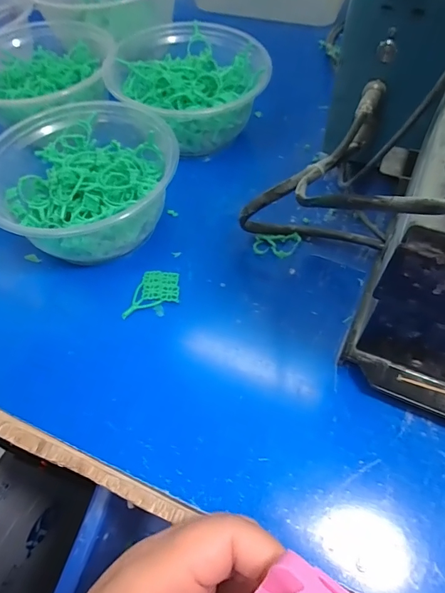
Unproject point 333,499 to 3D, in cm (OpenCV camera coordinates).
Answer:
(5.7, 10.5, 21.2)

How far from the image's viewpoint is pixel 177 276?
0.29 m

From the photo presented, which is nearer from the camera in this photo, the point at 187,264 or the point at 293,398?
the point at 293,398

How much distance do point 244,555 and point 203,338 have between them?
13.6cm

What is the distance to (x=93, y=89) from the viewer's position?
1.188ft

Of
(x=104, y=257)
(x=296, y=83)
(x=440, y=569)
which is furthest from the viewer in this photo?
(x=296, y=83)

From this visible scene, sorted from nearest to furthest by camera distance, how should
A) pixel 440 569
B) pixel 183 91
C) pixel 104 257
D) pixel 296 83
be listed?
pixel 440 569, pixel 104 257, pixel 183 91, pixel 296 83

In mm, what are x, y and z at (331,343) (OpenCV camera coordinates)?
(69, 30, 261)

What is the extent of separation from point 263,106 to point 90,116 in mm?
172

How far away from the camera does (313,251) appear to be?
0.30m

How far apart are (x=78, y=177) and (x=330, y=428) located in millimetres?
224

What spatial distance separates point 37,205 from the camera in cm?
28.8

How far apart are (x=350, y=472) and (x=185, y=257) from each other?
0.18 meters

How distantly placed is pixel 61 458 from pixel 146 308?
0.339ft

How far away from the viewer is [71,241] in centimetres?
27.2

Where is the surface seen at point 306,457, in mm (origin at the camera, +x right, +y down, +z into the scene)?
(46, 88, 225)

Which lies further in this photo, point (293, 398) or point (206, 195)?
point (206, 195)

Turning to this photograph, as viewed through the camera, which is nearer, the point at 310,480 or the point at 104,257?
the point at 310,480

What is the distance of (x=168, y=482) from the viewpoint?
219 millimetres

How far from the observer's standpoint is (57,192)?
11.14 inches

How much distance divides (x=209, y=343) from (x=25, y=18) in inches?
15.51

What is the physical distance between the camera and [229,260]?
30.2cm

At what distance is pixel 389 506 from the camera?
0.684ft
